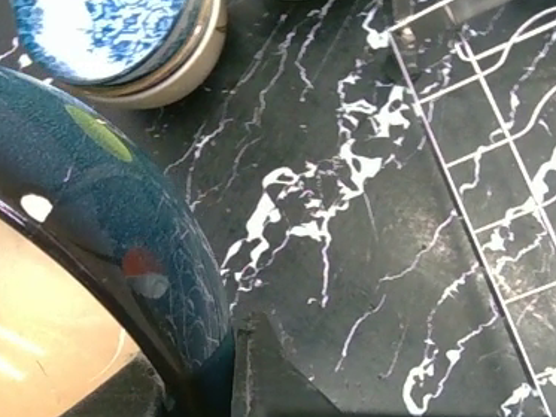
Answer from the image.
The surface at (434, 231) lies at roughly 15 inches from the camera.
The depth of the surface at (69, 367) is 6 inches.
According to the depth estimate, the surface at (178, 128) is 17 inches from the camera.
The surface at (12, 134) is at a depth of 4 inches.
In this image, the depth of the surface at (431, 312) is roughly 15 inches.
